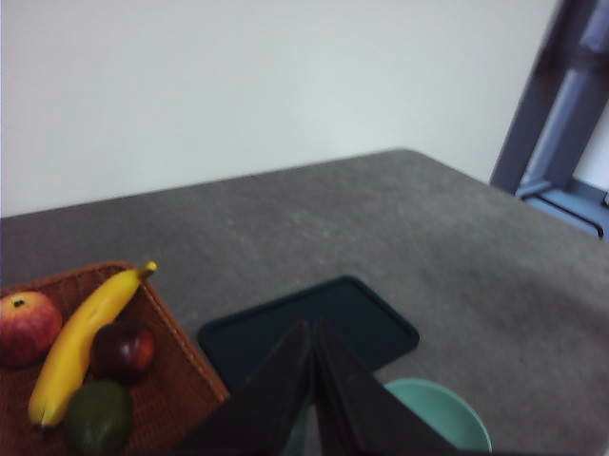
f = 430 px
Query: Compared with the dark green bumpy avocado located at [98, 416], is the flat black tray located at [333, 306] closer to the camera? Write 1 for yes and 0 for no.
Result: 0
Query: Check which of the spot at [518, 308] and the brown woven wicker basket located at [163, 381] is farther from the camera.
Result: The spot at [518, 308].
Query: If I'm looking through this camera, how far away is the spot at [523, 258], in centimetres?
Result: 83.1 cm.
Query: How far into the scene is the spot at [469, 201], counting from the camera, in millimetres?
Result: 1020 mm.
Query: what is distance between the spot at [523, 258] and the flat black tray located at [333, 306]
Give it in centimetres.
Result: 42.9 cm.
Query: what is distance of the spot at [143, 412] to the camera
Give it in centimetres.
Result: 44.0 cm.
